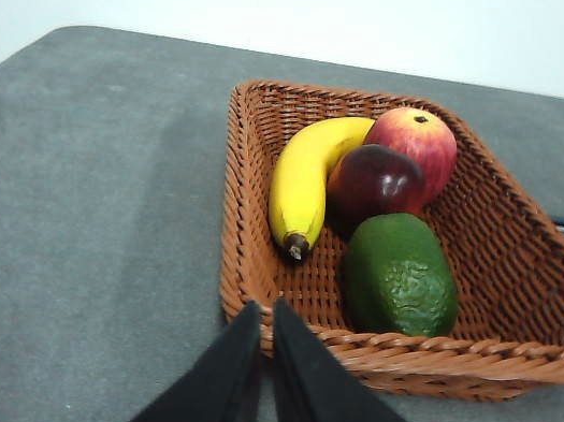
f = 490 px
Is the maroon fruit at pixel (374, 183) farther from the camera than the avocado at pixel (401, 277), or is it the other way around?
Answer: maroon fruit
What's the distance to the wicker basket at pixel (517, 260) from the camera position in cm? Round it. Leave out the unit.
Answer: 30
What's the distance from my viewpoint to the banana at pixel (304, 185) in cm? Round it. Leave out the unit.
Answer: 31
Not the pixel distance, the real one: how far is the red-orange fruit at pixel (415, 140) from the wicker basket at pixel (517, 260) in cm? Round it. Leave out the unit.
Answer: 10
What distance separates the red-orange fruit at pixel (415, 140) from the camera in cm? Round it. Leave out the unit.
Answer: 35
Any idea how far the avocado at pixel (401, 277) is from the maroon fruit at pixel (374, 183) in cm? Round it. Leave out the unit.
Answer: 8
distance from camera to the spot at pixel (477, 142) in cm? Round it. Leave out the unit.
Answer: 38
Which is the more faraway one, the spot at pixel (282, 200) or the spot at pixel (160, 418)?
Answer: spot at pixel (282, 200)
